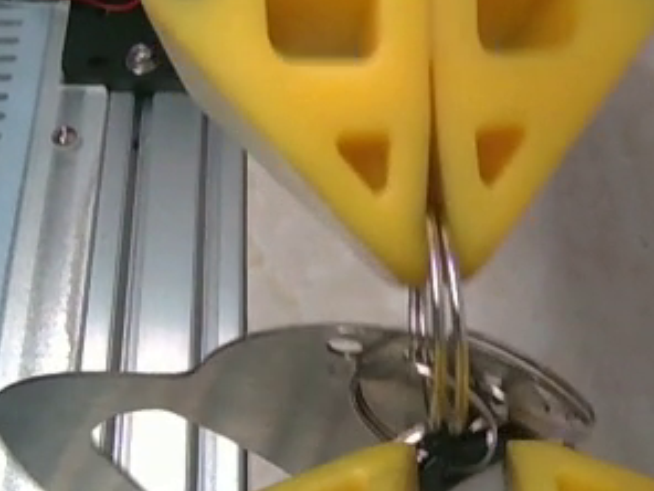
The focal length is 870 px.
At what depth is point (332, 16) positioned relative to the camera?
8.4 cm

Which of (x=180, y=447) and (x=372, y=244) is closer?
(x=372, y=244)

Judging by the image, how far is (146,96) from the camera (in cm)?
41.1

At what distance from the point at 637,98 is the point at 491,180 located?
37.1cm

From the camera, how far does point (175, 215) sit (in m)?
0.377

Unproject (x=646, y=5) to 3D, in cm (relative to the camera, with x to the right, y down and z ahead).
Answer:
(3.0, -2.3, 7.8)

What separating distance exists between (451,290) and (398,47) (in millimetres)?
25

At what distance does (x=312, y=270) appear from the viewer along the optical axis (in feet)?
1.201

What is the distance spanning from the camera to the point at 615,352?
353 millimetres

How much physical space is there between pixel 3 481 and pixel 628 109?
0.311m

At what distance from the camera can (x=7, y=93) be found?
15.88 inches

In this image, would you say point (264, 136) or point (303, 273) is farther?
point (303, 273)

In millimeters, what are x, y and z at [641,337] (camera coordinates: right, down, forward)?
(132, 39, 356)

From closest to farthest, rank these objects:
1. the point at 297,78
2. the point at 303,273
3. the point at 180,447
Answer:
the point at 297,78 → the point at 180,447 → the point at 303,273

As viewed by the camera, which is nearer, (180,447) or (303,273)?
(180,447)

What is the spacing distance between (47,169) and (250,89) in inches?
12.85

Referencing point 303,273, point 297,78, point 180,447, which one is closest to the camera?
point 297,78

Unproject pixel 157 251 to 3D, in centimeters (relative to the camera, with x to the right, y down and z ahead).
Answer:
(-6.7, 0.1, 36.9)

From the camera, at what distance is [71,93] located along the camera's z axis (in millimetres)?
405

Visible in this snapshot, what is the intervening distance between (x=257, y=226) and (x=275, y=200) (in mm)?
15

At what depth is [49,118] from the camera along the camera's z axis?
15.66 inches

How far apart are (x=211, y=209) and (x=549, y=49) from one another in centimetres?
30.7

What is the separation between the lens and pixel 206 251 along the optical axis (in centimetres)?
37.1
